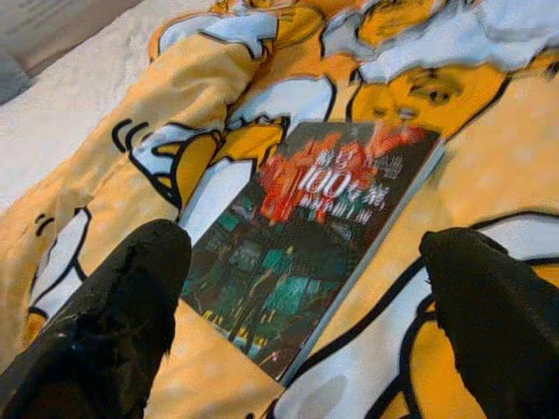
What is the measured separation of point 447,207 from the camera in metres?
0.219

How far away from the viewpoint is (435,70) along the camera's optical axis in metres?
0.320

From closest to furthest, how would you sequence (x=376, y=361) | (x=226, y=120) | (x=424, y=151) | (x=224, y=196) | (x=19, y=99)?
1. (x=376, y=361)
2. (x=424, y=151)
3. (x=224, y=196)
4. (x=226, y=120)
5. (x=19, y=99)

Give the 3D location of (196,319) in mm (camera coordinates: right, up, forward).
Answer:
(-58, -79, 250)

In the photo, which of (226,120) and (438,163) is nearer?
(438,163)

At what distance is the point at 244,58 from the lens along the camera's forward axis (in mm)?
401

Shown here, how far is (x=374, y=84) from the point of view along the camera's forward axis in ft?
1.124

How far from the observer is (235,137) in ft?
1.233

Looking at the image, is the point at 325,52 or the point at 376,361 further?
the point at 325,52

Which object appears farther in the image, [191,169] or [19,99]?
[19,99]

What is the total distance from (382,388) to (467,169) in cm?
14.7

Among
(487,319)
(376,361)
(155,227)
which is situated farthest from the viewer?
(376,361)

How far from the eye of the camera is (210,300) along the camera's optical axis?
0.245m

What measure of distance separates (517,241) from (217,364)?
18.6 centimetres

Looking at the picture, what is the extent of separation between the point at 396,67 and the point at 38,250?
16.15 inches

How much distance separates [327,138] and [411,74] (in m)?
0.108

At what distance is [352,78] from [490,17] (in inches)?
5.57

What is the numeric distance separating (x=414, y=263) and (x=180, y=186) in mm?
219

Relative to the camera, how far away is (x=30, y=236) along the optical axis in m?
0.381

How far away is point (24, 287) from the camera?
14.10 inches

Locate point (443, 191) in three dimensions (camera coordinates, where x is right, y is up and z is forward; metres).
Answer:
(0.106, 0.011, 0.229)

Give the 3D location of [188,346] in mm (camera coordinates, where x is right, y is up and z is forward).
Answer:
(-61, -94, 240)

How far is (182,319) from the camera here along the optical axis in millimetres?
256
